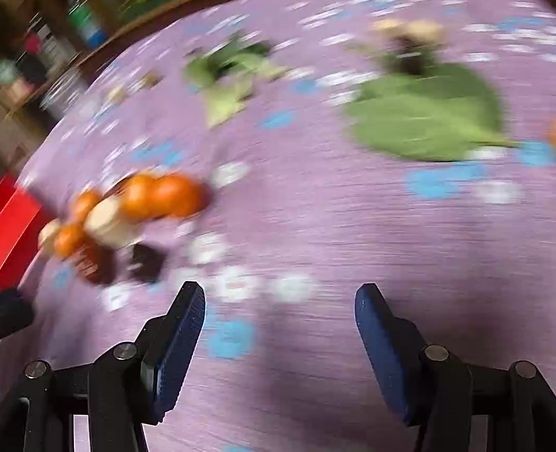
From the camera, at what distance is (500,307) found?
0.399 ft

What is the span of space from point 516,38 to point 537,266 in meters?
0.26

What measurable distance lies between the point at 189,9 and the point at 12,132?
1.61 meters

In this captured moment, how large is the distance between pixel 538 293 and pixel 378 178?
0.12 meters

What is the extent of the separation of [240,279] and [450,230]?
12.0 centimetres

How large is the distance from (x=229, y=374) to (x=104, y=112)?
1.527 ft

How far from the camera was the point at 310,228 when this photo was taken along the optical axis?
18.6 cm

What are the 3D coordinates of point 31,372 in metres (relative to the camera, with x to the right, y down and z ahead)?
(-0.063, 0.039, 0.059)

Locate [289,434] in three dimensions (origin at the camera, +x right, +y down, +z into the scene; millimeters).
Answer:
(5, 96, 125)

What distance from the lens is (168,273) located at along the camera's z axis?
7.97 inches

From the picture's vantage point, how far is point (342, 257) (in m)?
0.17

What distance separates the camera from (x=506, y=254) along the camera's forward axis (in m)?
0.13

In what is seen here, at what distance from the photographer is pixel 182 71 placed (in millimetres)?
405

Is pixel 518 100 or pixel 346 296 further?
pixel 518 100

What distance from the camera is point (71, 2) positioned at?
1017 mm

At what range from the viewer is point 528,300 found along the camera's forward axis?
116 mm

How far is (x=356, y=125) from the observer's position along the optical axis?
0.22 meters

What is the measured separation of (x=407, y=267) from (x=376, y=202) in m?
0.05

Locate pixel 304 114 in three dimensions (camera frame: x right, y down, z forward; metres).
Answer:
(0.021, -0.090, 0.248)

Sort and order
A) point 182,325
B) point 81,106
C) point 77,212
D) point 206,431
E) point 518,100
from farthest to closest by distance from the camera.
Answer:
point 81,106, point 77,212, point 518,100, point 206,431, point 182,325

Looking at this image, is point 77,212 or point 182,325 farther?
point 77,212

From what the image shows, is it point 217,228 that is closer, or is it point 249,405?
point 249,405

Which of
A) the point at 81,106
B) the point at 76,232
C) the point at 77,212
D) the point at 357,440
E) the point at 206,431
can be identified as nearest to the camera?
the point at 357,440
